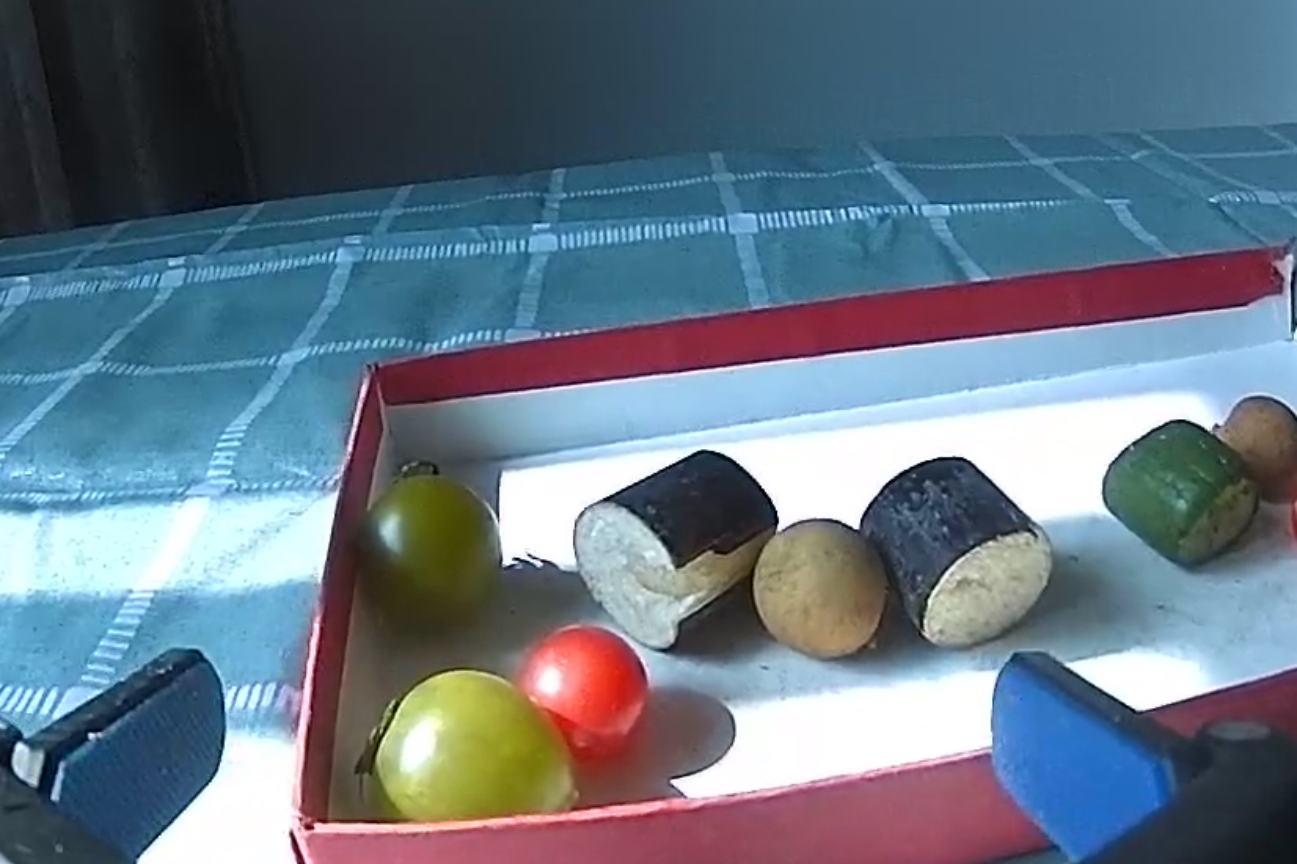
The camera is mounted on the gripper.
Which way across the photo must the dark green tomato at (426,531) be dragged so that it reaches the red box at (1029,376)? Select right or left.
A: right B: left
A
which way does the light green tomato at (462,743) need to move to get to the red box at (1029,376)? left or right?
A: right B: left
A
Which way, closer to the camera or farther from it, must the light green tomato at (462,743) be carried to arrive at the red box at (1029,376)?
A: closer B: farther
B
Where the dark green tomato at (426,531) currently is, that's where the small red tomato at (583,673) should go; what's the move in the camera's left/right, up/down and forward/back directions?
A: 3.5 cm right / 2.1 cm down / 4.0 cm forward B: 3.5 cm right / 2.1 cm up / 4.0 cm forward C: 3.5 cm left / 2.1 cm up / 4.0 cm forward D: 3.5 cm left / 2.1 cm down / 4.0 cm forward
C
